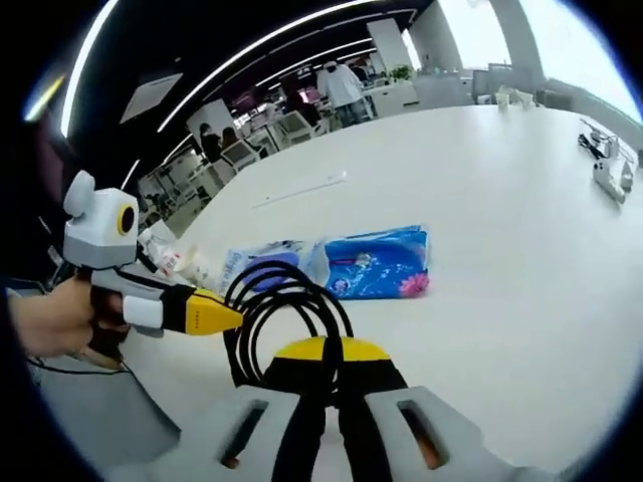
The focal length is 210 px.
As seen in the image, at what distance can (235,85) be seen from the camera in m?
3.976

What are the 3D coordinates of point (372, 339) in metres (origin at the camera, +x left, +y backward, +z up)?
(-0.043, -0.202, -0.100)

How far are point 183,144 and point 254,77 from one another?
2520mm

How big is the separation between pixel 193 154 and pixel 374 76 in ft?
15.854

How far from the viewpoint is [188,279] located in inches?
13.33

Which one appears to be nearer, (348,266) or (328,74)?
(348,266)

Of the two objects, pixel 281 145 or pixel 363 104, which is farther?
pixel 281 145

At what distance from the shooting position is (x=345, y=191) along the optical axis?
1.466 ft

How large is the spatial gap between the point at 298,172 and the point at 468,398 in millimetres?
699

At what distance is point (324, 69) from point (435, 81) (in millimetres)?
1429

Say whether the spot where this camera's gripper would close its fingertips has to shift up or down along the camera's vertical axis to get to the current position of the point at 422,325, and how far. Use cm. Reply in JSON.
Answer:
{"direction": "down", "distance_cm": 2.8}

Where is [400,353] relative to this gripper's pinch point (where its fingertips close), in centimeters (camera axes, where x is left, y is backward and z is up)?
(-5.6, -5.1, -5.2)

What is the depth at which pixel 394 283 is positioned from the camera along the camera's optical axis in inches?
9.17

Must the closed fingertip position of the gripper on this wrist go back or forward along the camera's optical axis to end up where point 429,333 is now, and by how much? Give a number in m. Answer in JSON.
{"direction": "forward", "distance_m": 0.054}

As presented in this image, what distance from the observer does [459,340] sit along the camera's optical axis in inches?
6.35

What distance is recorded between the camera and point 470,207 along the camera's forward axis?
275mm

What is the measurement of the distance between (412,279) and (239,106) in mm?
3900

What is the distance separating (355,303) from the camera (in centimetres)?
24.3

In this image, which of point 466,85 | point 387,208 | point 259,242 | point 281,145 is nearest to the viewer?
point 387,208

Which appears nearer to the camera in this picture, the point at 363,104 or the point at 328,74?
the point at 328,74

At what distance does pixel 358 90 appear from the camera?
218.0 cm

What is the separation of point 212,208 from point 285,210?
1.744 feet

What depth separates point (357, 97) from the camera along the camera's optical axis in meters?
2.212

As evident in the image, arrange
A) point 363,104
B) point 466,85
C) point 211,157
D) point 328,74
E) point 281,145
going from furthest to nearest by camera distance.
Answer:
point 281,145, point 211,157, point 363,104, point 328,74, point 466,85

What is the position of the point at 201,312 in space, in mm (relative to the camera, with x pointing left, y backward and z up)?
(87, -118, -46)

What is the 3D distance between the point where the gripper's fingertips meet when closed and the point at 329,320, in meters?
0.017

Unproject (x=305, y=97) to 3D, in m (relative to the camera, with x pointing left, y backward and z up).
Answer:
(0.356, -2.493, 2.078)
